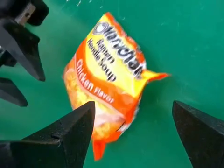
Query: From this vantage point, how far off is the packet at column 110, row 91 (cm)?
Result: About 13.9 cm
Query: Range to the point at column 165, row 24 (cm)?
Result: About 16.7 cm
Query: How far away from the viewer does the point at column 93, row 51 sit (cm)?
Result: About 16.4 cm
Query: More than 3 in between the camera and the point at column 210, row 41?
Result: Yes
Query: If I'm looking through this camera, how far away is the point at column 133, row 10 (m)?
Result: About 0.202 m
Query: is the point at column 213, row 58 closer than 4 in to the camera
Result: No
